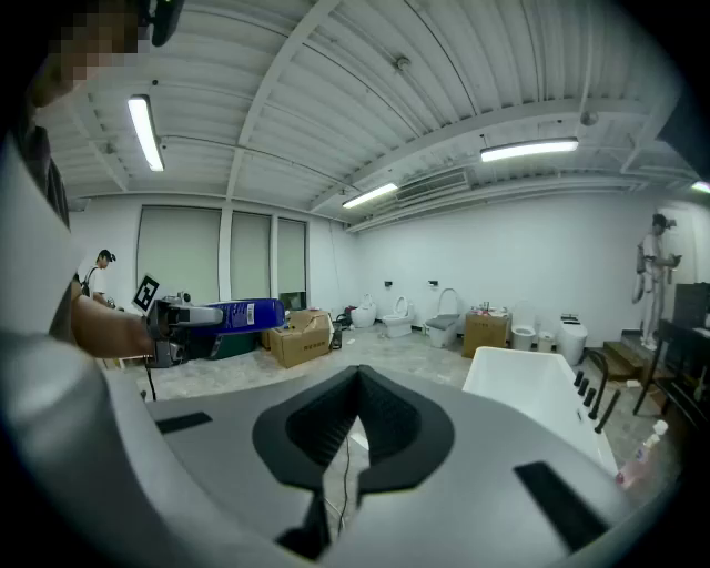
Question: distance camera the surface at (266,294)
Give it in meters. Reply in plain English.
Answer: The z-distance from the camera to the surface at (266,294) is 3.27 metres.

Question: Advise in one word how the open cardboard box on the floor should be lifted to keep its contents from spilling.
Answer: Upright

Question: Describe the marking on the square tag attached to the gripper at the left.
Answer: Black-and-white fiducial-style pattern

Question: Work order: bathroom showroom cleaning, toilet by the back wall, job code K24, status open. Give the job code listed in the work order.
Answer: K24

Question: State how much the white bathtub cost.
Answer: The photo doesn't show what the bathtub cost, so I can't tell.

